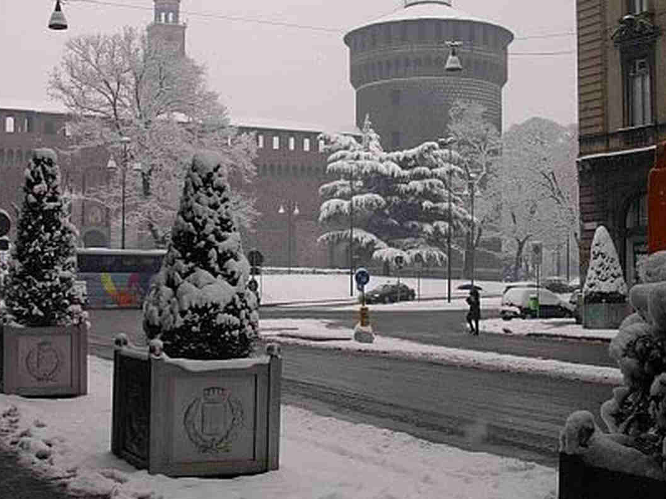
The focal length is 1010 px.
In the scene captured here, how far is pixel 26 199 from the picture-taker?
13479mm

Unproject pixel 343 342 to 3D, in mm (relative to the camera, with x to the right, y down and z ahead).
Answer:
(274, 2464, 26879)

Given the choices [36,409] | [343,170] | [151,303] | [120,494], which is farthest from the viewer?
[343,170]

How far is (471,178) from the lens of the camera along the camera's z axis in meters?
78.9

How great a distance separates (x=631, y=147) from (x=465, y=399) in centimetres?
2008

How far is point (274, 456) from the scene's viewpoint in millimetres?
7697

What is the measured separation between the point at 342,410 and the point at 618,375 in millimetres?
6793

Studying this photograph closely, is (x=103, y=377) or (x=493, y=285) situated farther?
(x=493, y=285)

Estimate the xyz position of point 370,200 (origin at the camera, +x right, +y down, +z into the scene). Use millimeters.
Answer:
(2513, -3298, 68242)

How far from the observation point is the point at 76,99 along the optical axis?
54.6 meters

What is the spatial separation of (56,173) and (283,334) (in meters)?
17.5

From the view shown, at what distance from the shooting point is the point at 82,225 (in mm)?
79419

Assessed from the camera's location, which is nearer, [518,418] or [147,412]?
[147,412]

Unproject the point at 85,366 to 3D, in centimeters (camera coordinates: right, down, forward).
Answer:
(-314, 149, 1282)

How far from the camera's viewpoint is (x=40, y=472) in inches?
307

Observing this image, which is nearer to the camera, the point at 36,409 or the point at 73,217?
the point at 36,409

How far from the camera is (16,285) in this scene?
42.1 feet

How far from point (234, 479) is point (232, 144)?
54.6 metres

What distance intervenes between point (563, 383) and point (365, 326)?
1051 centimetres

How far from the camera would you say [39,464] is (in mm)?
8108

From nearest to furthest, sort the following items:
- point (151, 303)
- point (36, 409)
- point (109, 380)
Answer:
point (151, 303)
point (36, 409)
point (109, 380)

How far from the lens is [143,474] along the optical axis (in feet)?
24.3

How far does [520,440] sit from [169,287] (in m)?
4.29
